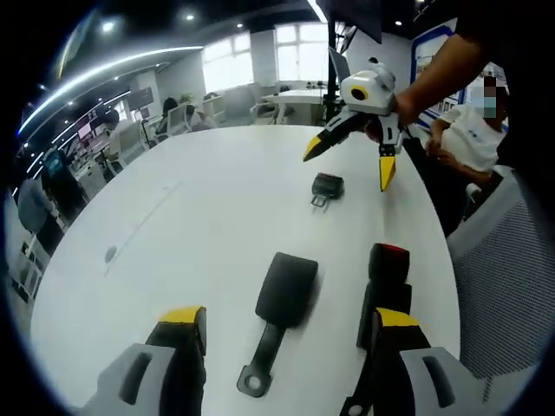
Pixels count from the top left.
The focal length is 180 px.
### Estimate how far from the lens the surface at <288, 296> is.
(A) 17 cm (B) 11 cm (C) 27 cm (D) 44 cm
(A)

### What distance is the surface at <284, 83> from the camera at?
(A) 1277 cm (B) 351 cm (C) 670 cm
(B)

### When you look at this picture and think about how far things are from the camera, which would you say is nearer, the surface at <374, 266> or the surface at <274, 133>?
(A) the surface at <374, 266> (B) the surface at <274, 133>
(A)

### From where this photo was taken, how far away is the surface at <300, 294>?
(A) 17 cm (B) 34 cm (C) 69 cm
(A)

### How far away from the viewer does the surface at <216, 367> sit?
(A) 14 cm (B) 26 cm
(A)

